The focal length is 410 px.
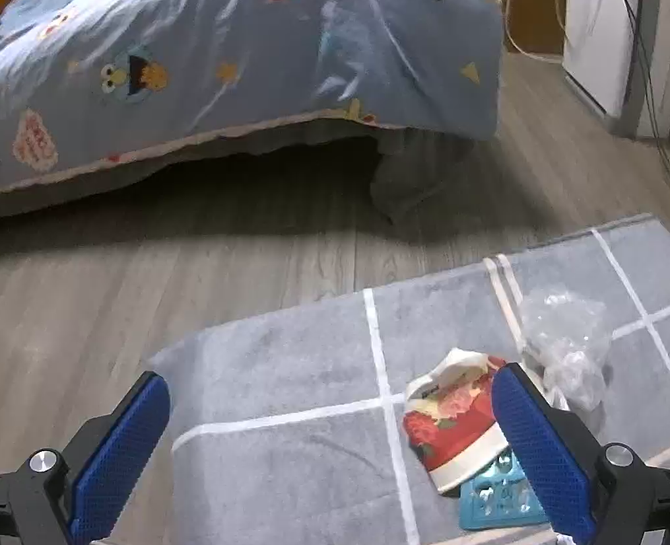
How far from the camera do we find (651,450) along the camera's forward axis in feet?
0.71

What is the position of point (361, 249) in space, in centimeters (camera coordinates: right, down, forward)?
(4.7, -4.1, 71.9)

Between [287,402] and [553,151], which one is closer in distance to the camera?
[287,402]

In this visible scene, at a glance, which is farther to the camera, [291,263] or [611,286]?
[291,263]

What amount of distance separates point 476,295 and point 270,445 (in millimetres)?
209

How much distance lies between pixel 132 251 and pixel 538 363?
2.656ft

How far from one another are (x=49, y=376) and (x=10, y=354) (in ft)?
0.56

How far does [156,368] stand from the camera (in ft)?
1.17

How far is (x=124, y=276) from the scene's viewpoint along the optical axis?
0.76 m

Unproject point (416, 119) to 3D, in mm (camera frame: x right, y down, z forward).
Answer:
(129, -240, 602)

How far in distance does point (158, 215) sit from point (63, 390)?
1.496ft

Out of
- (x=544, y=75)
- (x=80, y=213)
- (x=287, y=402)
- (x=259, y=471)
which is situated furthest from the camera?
(x=544, y=75)

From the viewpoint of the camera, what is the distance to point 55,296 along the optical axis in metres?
0.76

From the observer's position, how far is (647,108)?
0.78 metres

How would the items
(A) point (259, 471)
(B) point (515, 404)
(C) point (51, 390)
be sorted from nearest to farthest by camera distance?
(B) point (515, 404) < (A) point (259, 471) < (C) point (51, 390)

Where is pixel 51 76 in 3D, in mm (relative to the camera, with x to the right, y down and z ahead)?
(-586, -399, 614)

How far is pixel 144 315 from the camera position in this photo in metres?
0.69

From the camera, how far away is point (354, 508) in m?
0.24

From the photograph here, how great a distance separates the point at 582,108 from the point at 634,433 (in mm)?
1092

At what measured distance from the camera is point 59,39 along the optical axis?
0.58m

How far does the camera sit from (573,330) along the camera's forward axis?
24.9 cm

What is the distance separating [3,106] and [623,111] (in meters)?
1.54

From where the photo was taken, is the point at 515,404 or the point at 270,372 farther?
the point at 270,372
